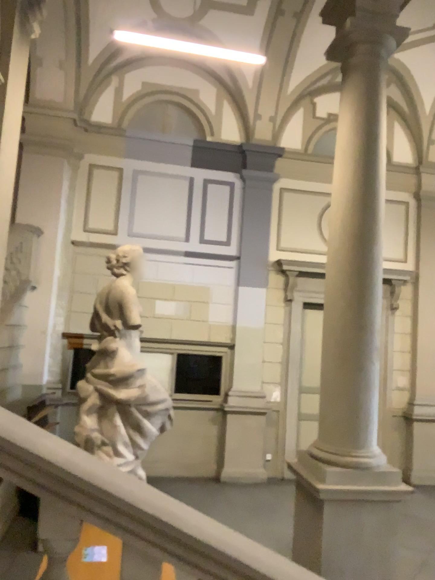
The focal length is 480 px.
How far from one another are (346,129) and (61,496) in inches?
167

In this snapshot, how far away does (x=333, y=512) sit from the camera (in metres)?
4.15

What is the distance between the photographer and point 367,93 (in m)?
4.59

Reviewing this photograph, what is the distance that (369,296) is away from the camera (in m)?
4.38

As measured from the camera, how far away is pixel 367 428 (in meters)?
4.36

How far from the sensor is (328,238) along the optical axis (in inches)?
185

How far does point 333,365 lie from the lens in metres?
4.44

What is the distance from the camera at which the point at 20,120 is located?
14.4 feet

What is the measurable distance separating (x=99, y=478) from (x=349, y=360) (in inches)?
130

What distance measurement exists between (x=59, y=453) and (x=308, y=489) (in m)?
3.46

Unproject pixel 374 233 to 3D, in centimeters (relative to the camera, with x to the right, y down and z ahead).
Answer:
(145, -51, 444)

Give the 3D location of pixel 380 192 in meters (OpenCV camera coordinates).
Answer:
(1.55, -0.92, 4.57)

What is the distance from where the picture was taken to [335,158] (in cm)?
475

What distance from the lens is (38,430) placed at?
1612 mm

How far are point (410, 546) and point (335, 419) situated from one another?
1.23 meters

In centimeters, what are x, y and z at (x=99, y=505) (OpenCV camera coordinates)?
(-37, 68, 149)

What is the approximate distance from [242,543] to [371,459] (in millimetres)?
3039

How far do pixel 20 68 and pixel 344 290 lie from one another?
348 centimetres
